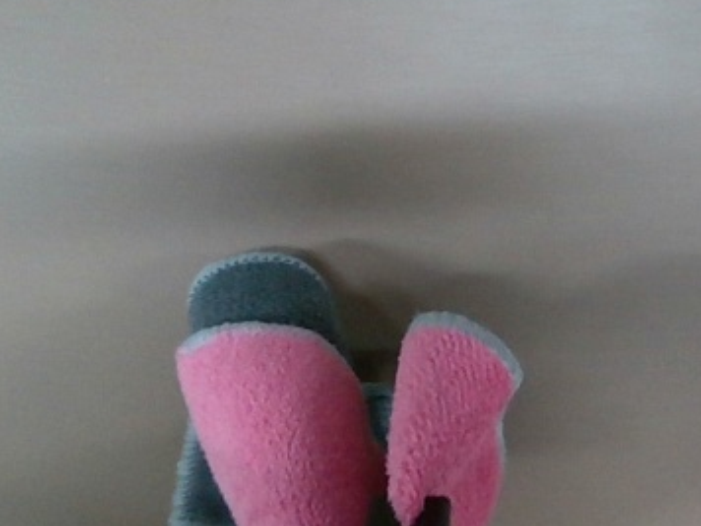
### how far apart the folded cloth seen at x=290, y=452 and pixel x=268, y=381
0.8in.

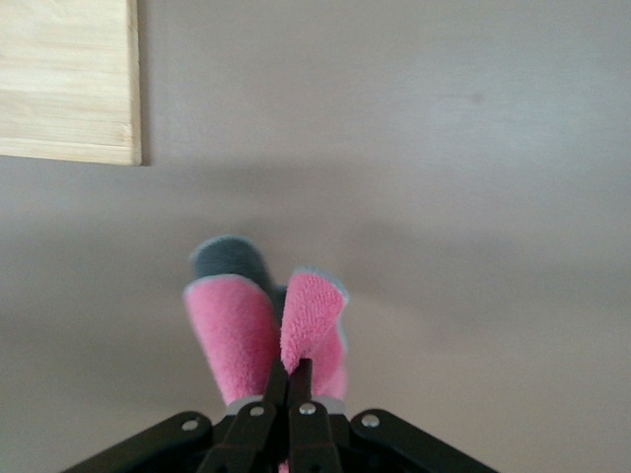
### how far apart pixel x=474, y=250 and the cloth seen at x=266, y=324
10.3in.

